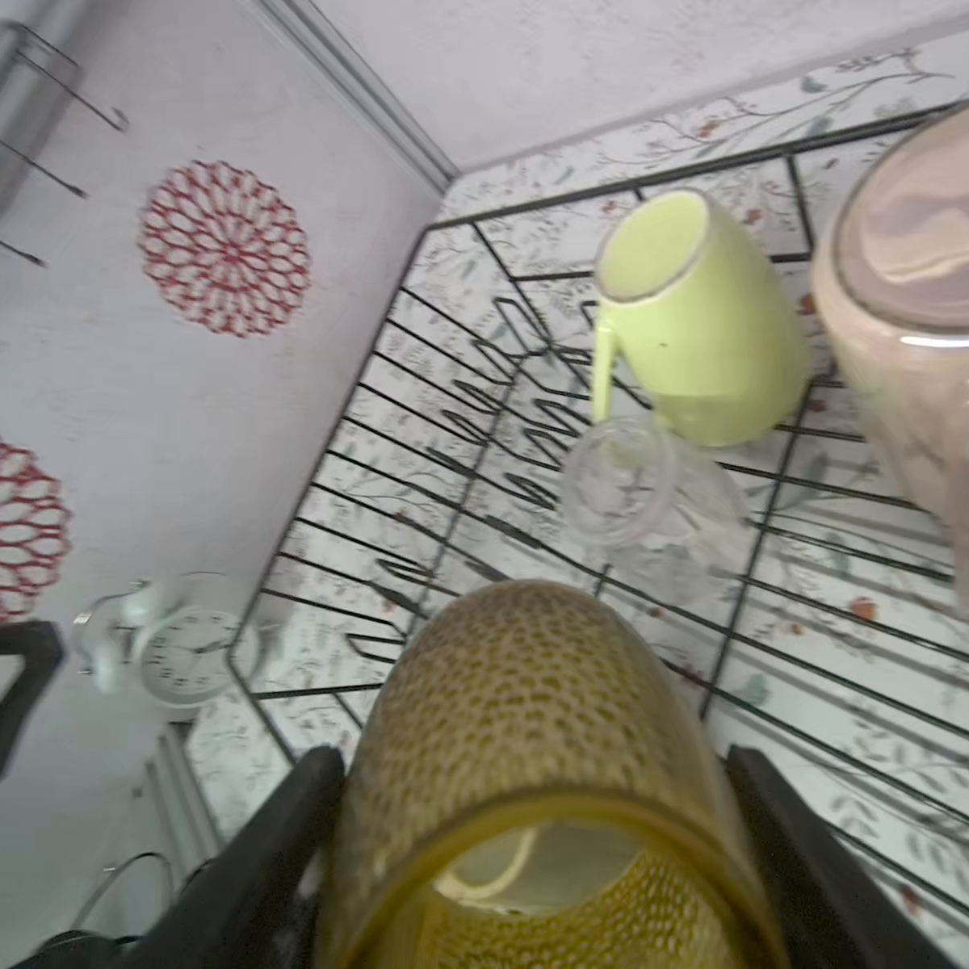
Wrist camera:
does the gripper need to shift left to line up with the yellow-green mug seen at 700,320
no
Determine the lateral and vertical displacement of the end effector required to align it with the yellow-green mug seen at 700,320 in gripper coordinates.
right by 6.8 cm, up by 4.0 cm
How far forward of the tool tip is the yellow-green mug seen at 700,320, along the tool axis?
about 17.2 cm
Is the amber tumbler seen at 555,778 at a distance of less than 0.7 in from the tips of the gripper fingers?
no
